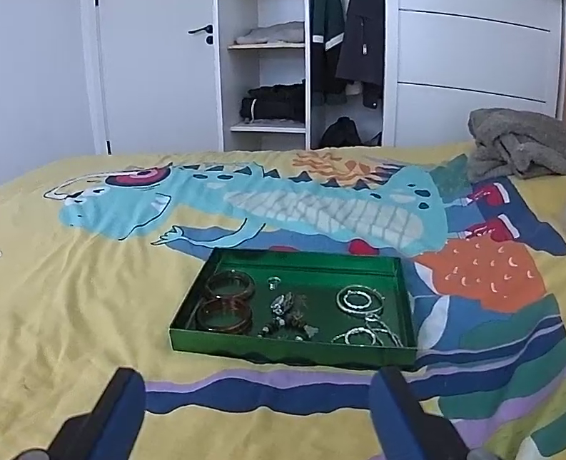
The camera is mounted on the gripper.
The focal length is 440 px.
Question: I need the actual distance from pixel (x=398, y=6) to pixel (x=167, y=103), not the on-screen one.
A. 152.9 cm
B. 323.6 cm
Answer: A

Question: What's the depth of pixel (x=435, y=200) in this frame?
A. 98.1 cm
B. 198.4 cm
Answer: A

Question: Tell me the distance from the viewpoint to pixel (x=398, y=6).
A. 473.7 cm
B. 151.7 cm
C. 324.1 cm
D. 221.7 cm
Answer: B

Question: pixel (x=138, y=156) further from lens than pixel (x=6, y=406)
A. Yes
B. No
Answer: A

